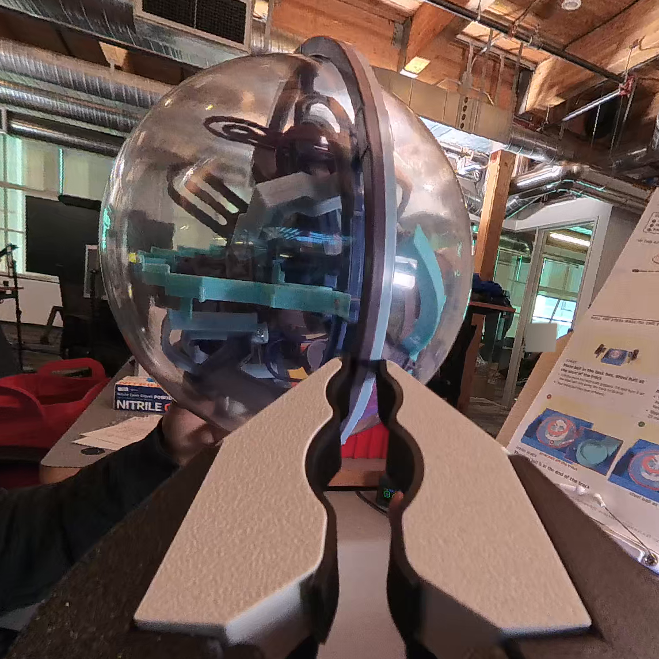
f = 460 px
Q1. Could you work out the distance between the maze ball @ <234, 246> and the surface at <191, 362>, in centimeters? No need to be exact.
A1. About 4 centimeters apart.

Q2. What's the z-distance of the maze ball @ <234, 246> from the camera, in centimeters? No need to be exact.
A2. Depth: 16 centimeters.

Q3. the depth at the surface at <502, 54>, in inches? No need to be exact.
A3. I'd say 179 inches.

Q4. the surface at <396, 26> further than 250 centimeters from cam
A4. Yes.

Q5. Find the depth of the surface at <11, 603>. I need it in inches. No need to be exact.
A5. I'd estimate 16 inches.

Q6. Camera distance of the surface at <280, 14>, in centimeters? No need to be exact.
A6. Depth: 422 centimeters.

